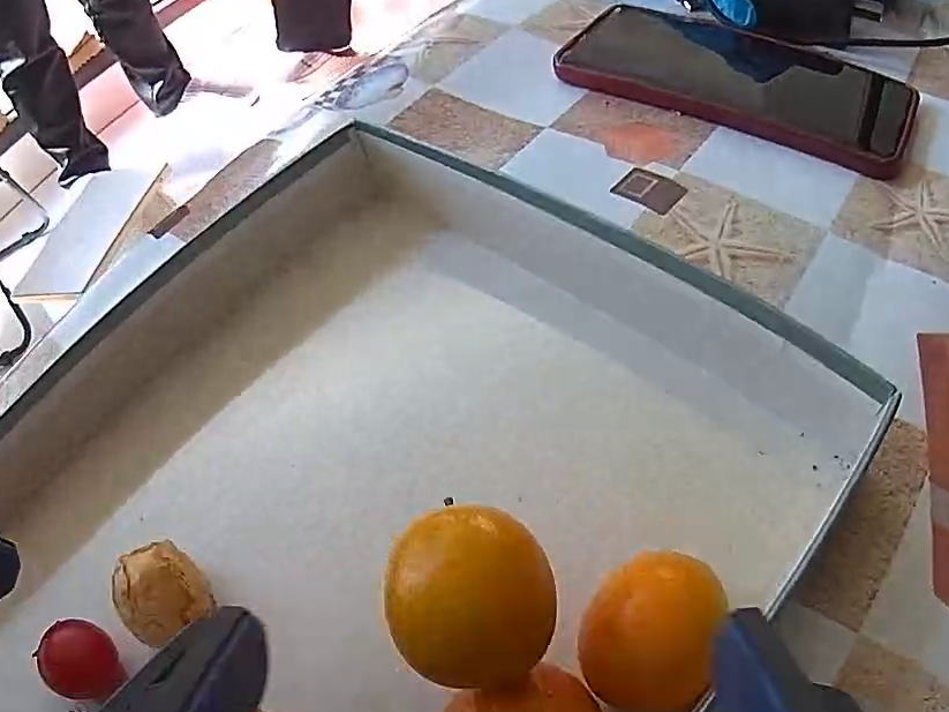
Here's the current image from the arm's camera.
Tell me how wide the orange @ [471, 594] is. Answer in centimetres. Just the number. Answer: 3.2
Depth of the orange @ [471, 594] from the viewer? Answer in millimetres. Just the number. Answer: 122
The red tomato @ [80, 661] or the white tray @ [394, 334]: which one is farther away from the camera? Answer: white tray
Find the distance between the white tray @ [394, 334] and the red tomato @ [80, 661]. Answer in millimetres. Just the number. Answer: 139
